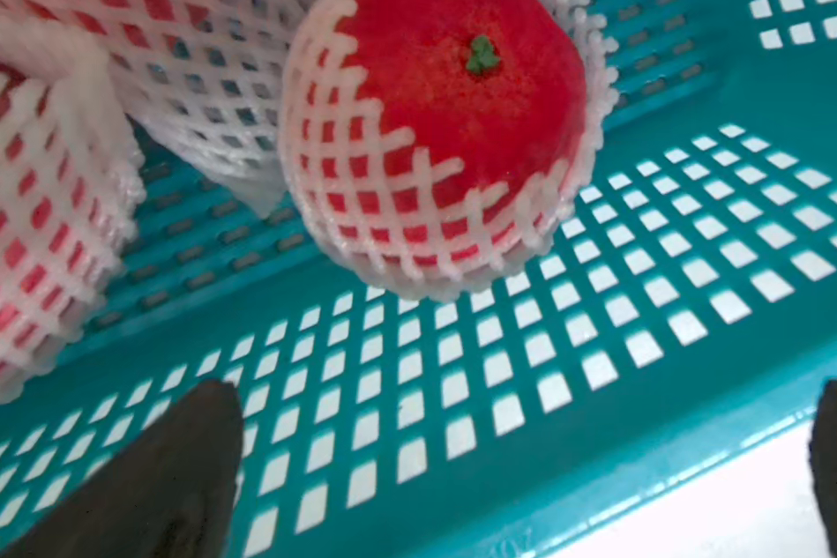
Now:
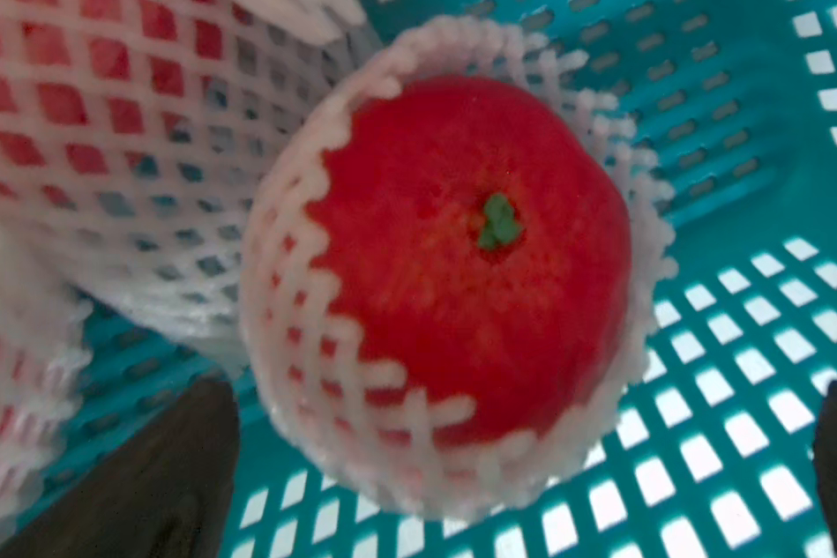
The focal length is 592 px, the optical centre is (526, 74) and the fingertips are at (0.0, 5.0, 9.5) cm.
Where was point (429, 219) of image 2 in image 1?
[430, 46]
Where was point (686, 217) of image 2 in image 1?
[641, 110]
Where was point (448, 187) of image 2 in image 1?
[444, 27]
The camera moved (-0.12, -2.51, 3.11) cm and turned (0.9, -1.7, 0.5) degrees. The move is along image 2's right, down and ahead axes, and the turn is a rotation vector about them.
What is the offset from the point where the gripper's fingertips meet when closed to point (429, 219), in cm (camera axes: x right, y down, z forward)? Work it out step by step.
Same point in image 1: (430, 46)
Lens distortion: small
Without the rotation = (430, 46) rotated by (-0.9, 1.7, -0.5) degrees = (448, 56)
Shift in y = 56 − 219 = -163 px
Pixels from centre = 56 − 74 = -18 px
Depth = (focal length × move down − pixels from centre × move ahead) ÷ shift = (592 × (-2.51) − (-18) × 3.11) ÷ (-163) = (-1485.92 − (-55.98)) ÷ (-163) = -1429.94 ÷ (-163) = 8.8 cm
Right of the camera ≈ -1.4 cm
Down from the camera ≈ 2.0 cm
From the fingertips = (right, down, depth) − fingertips = (-1.4, 2.0, 8.8) − (0.0, 5.0, 9.5) = (-1.4, -3.0, -0.7) cm
Between the fingers? no
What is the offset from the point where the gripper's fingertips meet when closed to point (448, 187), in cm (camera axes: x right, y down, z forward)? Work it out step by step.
Same point in image 1: (444, 27)
Lens distortion: small
Without the rotation = (444, 27) rotated by (-0.9, 1.7, -0.5) degrees = (462, 37)
Shift in y = 37 − 187 = -150 px
Pixels from centre = 37 − 74 = -37 px
Depth = (focal length × move down − pixels from centre × move ahead) ÷ shift = (592 × (-2.51) − (-37) × 3.11) ÷ (-150) = (-1485.92 − (-115.07)) ÷ (-150) = -1370.85 ÷ (-150) = 9.1 cm
Right of the camera ≈ -1.2 cm
Down from the camera ≈ 1.6 cm
From the fingertips = (right, down, depth) − fingertips = (-1.2, 1.6, 9.1) − (0.0, 5.0, 9.5) = (-1.2, -3.4, -0.4) cm
Between the fingers? no
